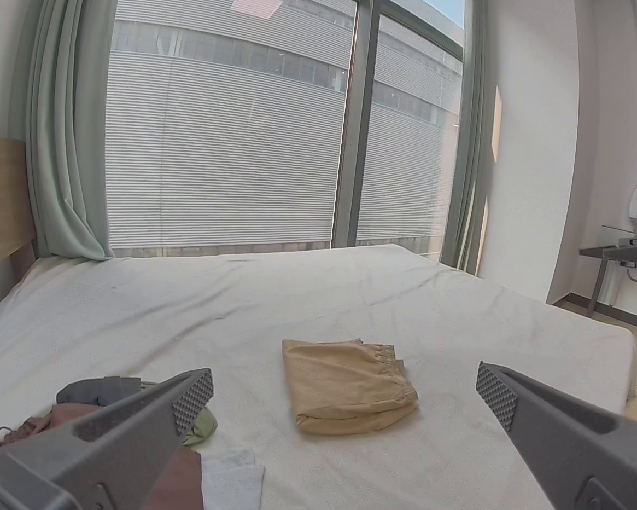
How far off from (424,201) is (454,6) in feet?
5.826

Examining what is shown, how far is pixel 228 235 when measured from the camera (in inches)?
56.25

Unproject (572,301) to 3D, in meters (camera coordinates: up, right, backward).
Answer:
(-0.457, 2.210, -1.924)

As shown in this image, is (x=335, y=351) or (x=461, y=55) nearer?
(x=335, y=351)

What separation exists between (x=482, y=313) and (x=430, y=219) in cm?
130.7

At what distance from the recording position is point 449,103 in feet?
6.224

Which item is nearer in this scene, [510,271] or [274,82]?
[274,82]

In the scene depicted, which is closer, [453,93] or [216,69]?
[216,69]

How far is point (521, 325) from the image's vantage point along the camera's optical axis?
0.819m

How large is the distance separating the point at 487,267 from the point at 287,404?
84.00 inches

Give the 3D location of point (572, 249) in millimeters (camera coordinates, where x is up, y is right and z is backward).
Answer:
(5, 1953, -1693)

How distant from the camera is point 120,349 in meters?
0.547

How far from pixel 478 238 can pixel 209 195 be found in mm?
2003

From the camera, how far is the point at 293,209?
5.264 feet

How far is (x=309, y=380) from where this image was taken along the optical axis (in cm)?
51.5

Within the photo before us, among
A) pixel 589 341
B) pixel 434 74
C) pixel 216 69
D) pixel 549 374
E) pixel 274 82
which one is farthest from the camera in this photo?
pixel 434 74

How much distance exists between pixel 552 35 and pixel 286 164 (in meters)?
2.172

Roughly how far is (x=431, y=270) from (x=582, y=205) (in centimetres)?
147.9

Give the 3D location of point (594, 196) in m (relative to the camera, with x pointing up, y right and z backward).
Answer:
(0.423, 2.208, -1.627)

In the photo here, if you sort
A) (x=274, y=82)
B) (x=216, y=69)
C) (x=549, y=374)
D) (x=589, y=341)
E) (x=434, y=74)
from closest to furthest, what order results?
(x=549, y=374) < (x=589, y=341) < (x=216, y=69) < (x=274, y=82) < (x=434, y=74)

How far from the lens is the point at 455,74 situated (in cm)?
187.5

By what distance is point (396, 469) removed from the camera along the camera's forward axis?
37.6cm

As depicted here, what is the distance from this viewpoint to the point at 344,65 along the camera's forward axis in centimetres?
150.3
